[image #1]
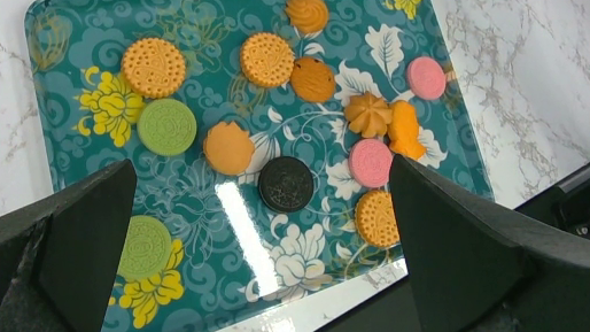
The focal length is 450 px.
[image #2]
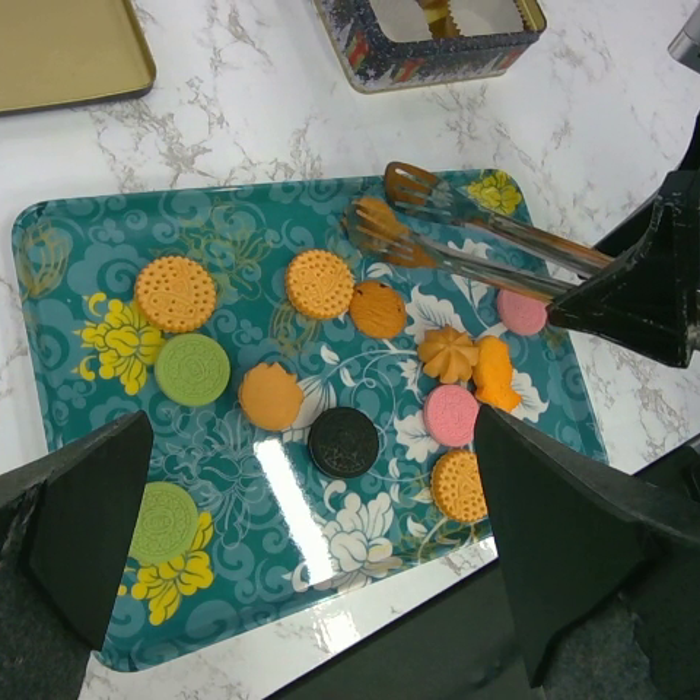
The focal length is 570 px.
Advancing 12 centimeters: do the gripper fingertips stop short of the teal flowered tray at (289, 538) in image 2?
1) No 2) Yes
1

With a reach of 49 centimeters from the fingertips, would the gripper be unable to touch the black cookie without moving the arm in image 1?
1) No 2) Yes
1

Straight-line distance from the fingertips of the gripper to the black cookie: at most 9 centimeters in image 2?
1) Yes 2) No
2

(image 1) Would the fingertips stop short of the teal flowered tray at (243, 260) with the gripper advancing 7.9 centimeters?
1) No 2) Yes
1

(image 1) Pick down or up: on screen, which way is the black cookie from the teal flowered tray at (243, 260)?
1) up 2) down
1

